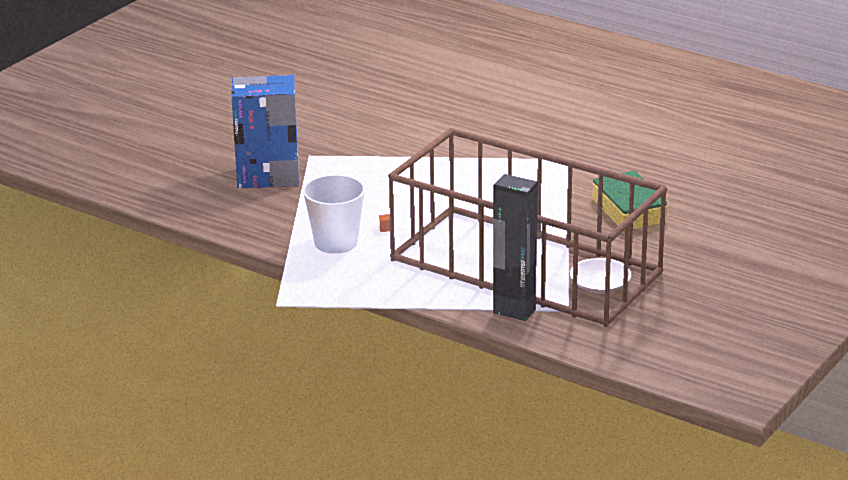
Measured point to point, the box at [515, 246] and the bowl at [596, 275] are 20cm apart.
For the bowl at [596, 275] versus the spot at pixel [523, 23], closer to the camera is the bowl at [596, 275].
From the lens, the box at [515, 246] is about 295cm away.
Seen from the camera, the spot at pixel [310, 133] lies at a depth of 351cm.
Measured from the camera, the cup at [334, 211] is 312cm away.
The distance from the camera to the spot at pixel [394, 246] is 314cm.
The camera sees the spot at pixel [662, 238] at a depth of 308cm.
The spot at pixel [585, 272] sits 310cm from the camera.
